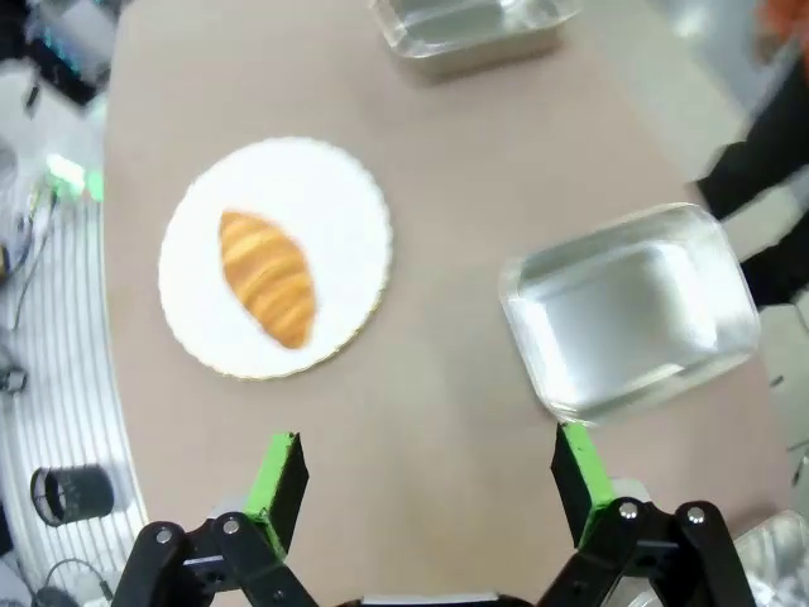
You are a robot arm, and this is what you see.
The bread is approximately 7 cm in width.
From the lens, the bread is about 35 cm away.
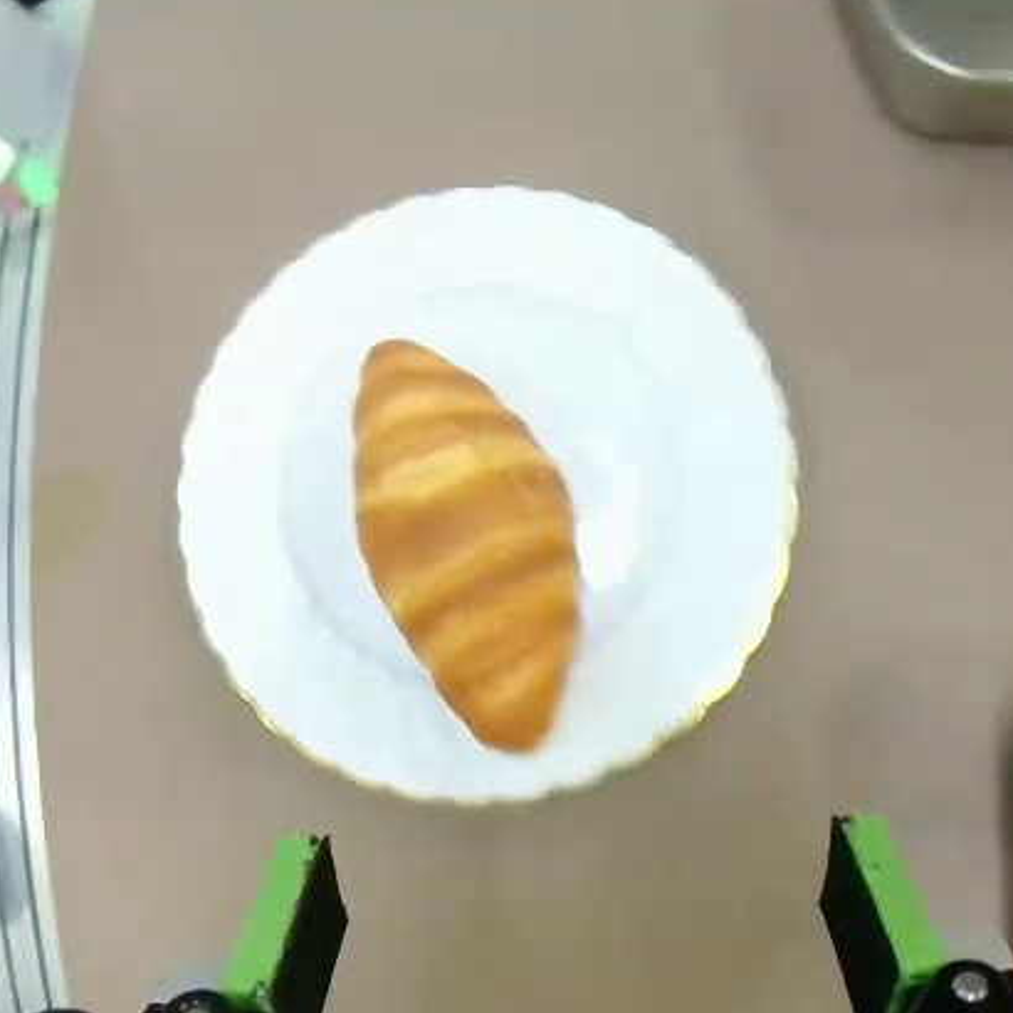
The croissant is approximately 7 cm in width.
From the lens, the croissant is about 27 cm away.
